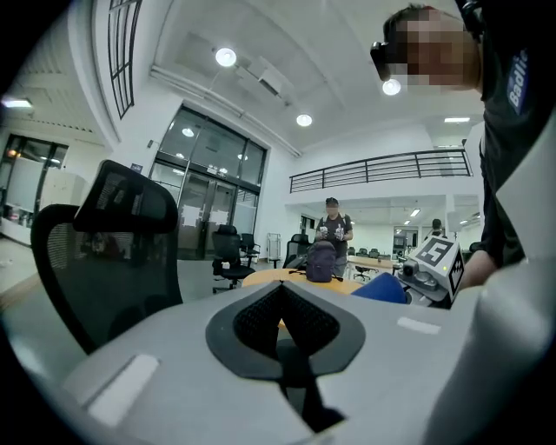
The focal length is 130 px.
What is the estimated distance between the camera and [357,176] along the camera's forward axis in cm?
362.0

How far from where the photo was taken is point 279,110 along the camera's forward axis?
12.597ft

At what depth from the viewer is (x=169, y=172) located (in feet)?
9.001

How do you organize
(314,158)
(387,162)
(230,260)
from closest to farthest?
(230,260) < (387,162) < (314,158)

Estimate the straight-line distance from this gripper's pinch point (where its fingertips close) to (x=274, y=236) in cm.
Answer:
486.4

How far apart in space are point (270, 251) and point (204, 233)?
237.7 cm

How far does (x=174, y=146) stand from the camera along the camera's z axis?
273.8 centimetres

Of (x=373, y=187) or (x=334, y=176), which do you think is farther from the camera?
(x=334, y=176)

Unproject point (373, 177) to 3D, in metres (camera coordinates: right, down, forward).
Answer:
(2.744, -1.209, 3.266)

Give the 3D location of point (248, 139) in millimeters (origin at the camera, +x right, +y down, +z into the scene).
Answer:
(-1193, -2961, 4369)

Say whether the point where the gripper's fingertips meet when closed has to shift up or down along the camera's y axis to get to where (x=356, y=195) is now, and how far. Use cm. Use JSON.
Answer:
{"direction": "up", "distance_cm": 73.2}

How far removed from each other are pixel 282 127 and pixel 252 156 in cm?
171.0

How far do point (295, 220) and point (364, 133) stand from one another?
172.40 inches

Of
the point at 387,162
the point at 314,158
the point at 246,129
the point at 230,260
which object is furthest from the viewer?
the point at 314,158

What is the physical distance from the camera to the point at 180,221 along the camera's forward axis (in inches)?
115.96

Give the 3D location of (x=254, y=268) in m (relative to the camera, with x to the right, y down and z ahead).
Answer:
(-0.774, 1.466, 3.725)

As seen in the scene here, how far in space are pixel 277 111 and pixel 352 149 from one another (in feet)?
9.621

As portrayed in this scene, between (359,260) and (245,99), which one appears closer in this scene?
(359,260)

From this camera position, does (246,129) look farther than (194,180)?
Yes

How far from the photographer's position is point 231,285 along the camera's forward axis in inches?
68.64

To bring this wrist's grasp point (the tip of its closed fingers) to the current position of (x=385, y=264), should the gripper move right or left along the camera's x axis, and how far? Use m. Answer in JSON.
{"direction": "right", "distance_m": 1.848}

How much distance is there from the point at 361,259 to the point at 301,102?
487.3 cm

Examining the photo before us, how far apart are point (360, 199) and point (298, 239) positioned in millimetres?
2533

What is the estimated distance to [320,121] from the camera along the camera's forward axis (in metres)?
3.975

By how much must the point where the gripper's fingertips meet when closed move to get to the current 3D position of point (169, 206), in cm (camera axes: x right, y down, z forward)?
(-38.6, -9.7, 26.1)

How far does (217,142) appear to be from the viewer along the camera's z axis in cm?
367.5

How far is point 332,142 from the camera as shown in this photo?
173.92 inches
